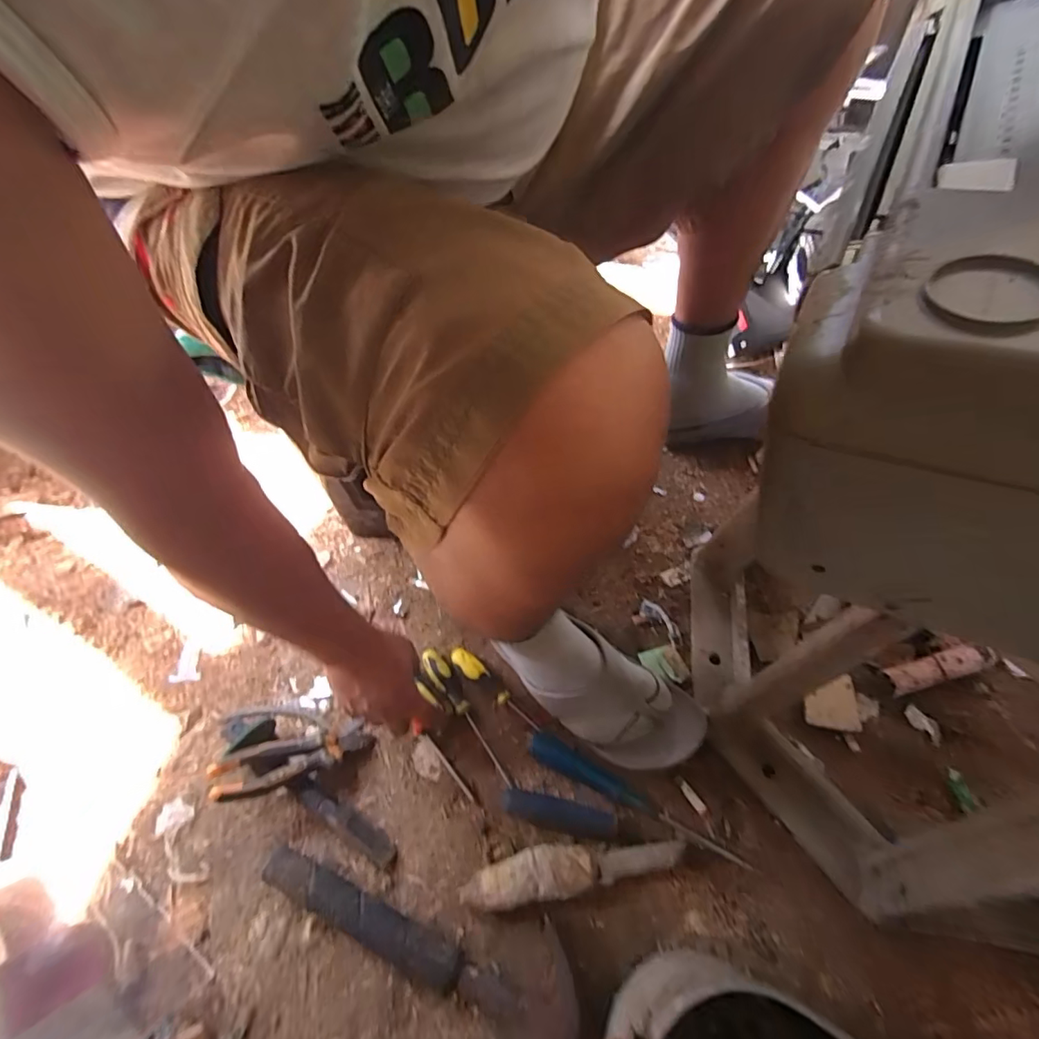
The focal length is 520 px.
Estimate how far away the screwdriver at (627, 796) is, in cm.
52.3
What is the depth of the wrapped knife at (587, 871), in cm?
48.4
